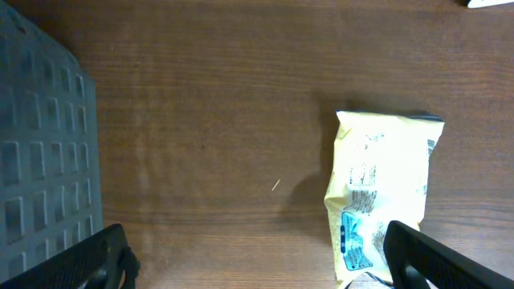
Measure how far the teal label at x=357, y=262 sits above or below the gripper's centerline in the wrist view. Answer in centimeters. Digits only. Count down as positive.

15.5

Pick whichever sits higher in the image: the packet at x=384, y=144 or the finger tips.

the packet at x=384, y=144

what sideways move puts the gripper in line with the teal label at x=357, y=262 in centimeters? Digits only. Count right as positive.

10.4

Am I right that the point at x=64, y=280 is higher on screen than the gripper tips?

no

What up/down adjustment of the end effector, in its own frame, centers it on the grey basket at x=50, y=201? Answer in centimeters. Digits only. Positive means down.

6.6

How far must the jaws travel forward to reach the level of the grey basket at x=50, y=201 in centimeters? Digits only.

10.2

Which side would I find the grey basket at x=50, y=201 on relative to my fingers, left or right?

left

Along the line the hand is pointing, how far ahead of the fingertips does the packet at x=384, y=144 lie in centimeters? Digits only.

19.4

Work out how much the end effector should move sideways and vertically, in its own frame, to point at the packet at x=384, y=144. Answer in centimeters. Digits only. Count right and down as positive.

14.2, 5.6

